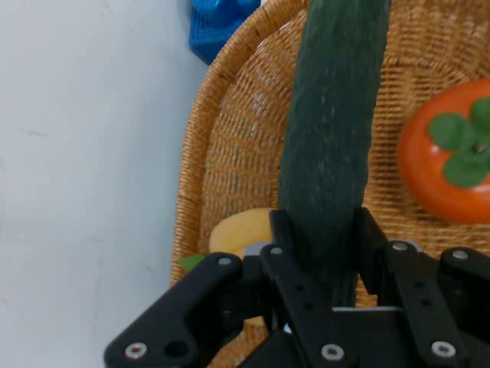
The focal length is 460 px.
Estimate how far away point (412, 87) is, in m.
0.33
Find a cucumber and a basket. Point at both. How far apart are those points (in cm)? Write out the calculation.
Cucumber: at (333, 130), depth ≈ 18.0 cm
Basket: at (230, 153), depth ≈ 34.7 cm
Offset across the image ≈ 4.6 cm
Depth offset = 34.7 - 18.0 = 16.7 cm
Distance = sqrt(offset across the image^2 + depth offset^2) = sqrt(4.6^2 + 16.7^2) = 17.3 cm
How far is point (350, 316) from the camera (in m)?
0.12
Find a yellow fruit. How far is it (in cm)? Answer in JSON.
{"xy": [241, 232], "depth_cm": 29.3}
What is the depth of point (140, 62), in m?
0.49
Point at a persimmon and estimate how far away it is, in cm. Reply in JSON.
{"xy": [448, 161], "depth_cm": 25.2}
